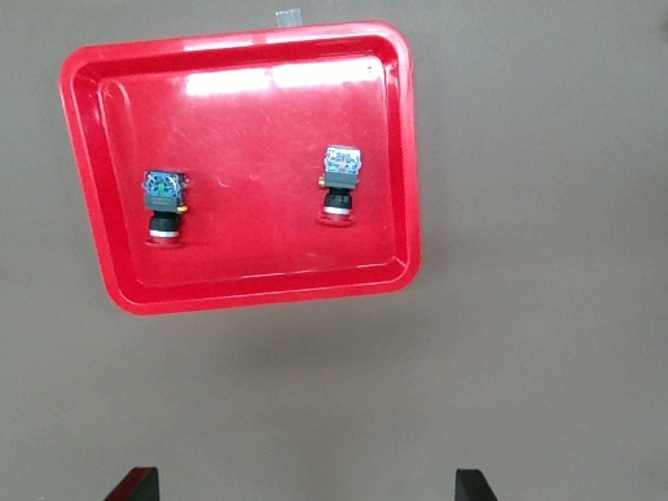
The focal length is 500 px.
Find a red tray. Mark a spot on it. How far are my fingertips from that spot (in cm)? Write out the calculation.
Where the fingertips would meet: at (309, 480), depth ≈ 16.4 cm
Red tray: at (240, 110), depth ≈ 50.2 cm
Ahead = object depth - fingertip depth = 50.2 - 16.4 = 33.8 cm
Right of the fingertips ≈ -9.0 cm
Down from the fingertips ≈ -24.3 cm
Straight-line distance = √(ahead² + right² + down²) = √(33.8² + (-9.0)² + (-24.3)²) = 42.6 cm
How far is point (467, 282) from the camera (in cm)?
56.3
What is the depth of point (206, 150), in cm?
51.1
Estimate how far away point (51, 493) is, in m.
0.619
